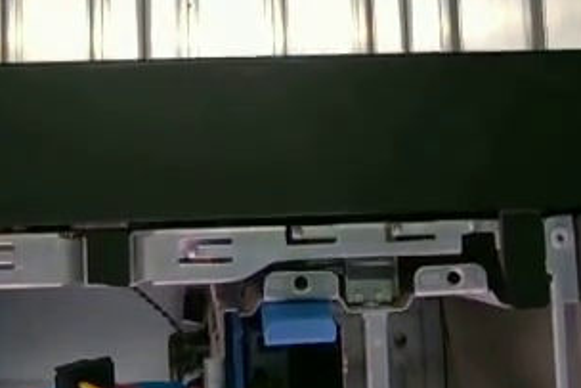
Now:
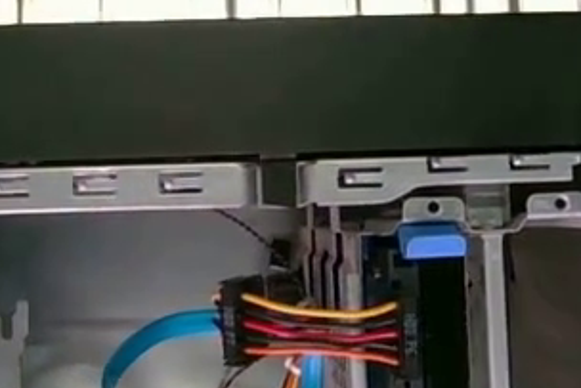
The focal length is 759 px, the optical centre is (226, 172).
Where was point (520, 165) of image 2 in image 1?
[400, 235]
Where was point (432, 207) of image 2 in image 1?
[300, 283]
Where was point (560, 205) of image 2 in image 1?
[454, 280]
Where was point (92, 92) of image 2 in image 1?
out of view
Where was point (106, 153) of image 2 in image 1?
out of view
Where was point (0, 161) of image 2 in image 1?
out of view
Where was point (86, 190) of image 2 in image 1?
out of view
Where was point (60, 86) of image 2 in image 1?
out of view
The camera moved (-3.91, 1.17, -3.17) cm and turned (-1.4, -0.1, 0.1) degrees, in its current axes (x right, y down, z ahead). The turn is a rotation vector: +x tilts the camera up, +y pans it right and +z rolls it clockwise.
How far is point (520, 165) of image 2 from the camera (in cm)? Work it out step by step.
In image 1: (400, 235)
Lens distortion: small
Without the rotation = (400, 235) rotated by (1.4, 0.1, -0.1) degrees = (401, 216)
Shift in x = 401 - 520 = -119 px
Pixels from centre = 401 - 226 = 175 px
Depth = (focal length · move right - pixels from centre · move ahead) / shift = (759 · (-3.91) - 175 · (-3.17)) / (-119) = (-2967.69 - (-554.75)) / (-119) = -2412.94 / (-119) = 20.3 cm
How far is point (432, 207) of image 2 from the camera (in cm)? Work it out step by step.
In image 1: (300, 283)
Lens distortion: small
Without the rotation = (300, 283) rotated by (1.4, 0.1, -0.1) degrees = (301, 264)
Shift in x = 301 - 432 = -131 px
Pixels from centre = 301 - 226 = 75 px
Depth = (focal length · move right - pixels from centre · move ahead) / shift = (759 · (-3.91) - 75 · (-3.17)) / (-131) = (-2967.69 - (-237.75)) / (-131) = -2729.94 / (-131) = 20.8 cm
